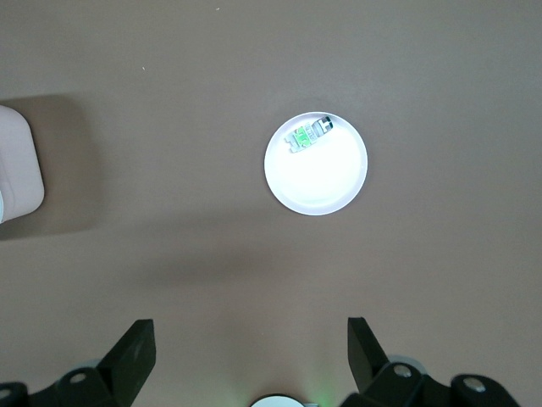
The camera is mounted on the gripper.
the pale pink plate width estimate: 187 mm
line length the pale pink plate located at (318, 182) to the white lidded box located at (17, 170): 515 mm
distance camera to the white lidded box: 543 mm
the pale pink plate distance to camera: 606 mm
